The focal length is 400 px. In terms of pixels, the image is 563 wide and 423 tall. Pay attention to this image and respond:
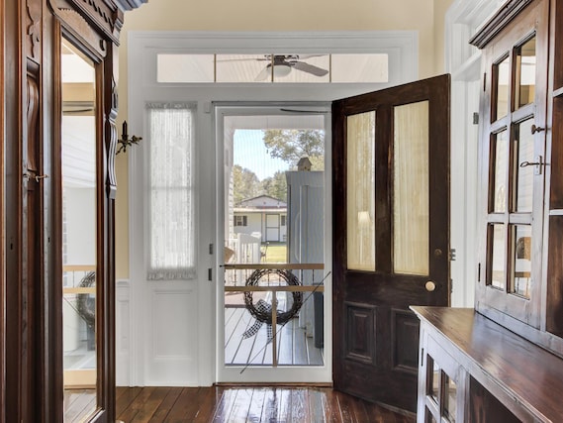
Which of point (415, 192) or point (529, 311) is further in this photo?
point (415, 192)

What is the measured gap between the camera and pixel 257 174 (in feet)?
10.5

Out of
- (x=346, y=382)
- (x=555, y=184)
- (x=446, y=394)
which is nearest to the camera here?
(x=555, y=184)

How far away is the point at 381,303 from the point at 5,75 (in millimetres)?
2411

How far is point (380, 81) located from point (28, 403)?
2.83m

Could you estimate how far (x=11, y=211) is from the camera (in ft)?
3.67

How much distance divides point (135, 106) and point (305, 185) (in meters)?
1.43

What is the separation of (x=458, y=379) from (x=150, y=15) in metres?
3.11

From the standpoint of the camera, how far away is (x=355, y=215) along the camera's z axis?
2.91 m

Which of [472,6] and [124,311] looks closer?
[472,6]

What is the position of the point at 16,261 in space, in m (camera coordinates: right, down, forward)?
(-0.75, 0.14, 1.15)

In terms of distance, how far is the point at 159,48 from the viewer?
3067mm

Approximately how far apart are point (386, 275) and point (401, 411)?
898 mm

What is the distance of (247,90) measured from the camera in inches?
120

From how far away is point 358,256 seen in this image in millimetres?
2889

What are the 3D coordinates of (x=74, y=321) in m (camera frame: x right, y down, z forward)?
(-0.78, 0.41, 1.54)

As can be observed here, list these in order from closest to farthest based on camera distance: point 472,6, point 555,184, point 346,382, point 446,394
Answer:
point 555,184 → point 446,394 → point 472,6 → point 346,382

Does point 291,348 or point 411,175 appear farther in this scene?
point 291,348

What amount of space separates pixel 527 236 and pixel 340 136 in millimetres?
1843

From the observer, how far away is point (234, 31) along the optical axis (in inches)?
120

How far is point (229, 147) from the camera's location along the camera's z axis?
10.5 ft

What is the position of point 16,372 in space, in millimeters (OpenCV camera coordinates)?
(-750, 456, 1157)

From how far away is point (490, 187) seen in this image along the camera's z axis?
1.50 m
